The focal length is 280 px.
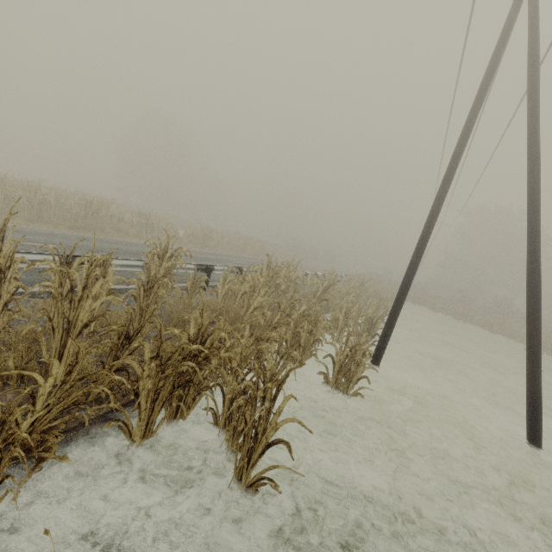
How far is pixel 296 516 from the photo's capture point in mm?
3395

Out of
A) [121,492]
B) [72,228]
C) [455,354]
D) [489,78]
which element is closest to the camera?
[121,492]

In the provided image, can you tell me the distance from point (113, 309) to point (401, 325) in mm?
18387

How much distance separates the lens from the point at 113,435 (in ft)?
11.5

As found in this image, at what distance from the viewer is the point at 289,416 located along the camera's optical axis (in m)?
5.28

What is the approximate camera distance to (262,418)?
2877 millimetres

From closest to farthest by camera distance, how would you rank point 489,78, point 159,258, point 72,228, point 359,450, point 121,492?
point 121,492 < point 359,450 < point 159,258 < point 489,78 < point 72,228

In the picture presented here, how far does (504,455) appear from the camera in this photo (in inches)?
250

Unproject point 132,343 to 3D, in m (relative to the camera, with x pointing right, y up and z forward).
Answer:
(-1.70, -0.80, 3.27)

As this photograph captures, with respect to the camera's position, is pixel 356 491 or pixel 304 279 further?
pixel 304 279

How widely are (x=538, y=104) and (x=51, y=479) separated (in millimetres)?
11258

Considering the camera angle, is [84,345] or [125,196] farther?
[125,196]

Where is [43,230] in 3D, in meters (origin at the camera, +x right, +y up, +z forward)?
(-9.34, 1.82, 11.09)

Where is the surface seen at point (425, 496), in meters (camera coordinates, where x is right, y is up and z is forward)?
(2.37, -3.49, 4.37)

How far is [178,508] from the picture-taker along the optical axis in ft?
10.0

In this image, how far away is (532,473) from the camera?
6000mm

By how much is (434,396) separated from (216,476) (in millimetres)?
7665

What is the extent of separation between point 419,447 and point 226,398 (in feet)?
14.3

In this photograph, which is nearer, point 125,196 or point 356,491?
point 356,491

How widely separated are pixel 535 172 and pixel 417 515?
7.63m

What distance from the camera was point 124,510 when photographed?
2.88 meters

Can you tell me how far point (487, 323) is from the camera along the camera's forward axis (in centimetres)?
2706
